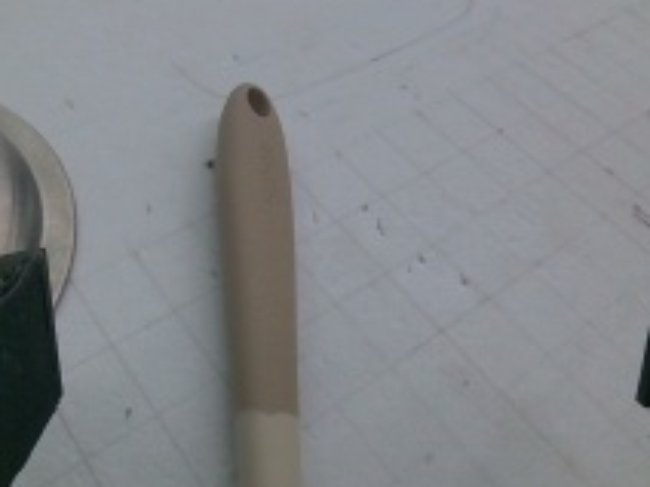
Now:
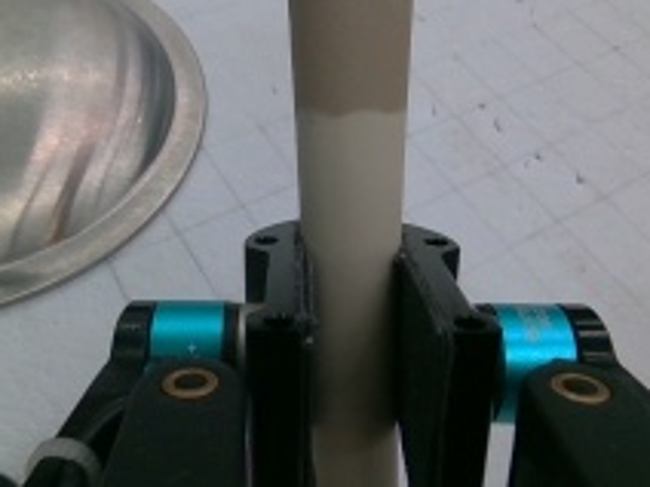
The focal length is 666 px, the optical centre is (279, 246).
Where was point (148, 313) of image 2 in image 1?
on the gripper
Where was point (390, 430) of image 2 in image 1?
out of view
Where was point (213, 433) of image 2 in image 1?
on the gripper
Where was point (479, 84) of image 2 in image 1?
[362, 183]
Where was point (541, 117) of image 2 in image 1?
[424, 215]
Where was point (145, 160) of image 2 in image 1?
hidden
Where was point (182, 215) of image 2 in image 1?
hidden
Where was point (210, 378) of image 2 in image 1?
on the gripper
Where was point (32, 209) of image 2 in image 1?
out of view
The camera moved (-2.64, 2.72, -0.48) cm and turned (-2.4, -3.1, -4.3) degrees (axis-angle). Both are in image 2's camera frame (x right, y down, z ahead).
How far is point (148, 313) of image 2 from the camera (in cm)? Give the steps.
In image 1: it moves with the camera, so can't triangulate
Depth by eye ~ 8.4 cm
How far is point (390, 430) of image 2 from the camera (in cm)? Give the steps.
In image 1: out of view, so can't triangulate
Depth by eye ~ 9.7 cm
